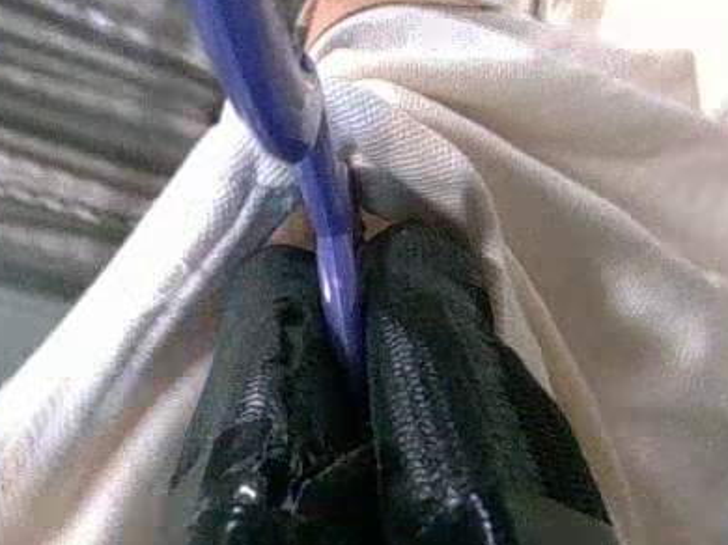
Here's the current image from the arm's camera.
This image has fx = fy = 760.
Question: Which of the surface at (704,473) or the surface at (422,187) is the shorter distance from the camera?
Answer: the surface at (422,187)

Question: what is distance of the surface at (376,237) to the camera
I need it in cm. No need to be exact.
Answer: roughly 9 cm

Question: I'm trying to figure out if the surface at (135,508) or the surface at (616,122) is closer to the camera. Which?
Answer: the surface at (135,508)

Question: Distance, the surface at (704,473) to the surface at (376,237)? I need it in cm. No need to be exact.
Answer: roughly 7 cm

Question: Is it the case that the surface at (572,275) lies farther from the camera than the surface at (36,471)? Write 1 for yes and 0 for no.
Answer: 1

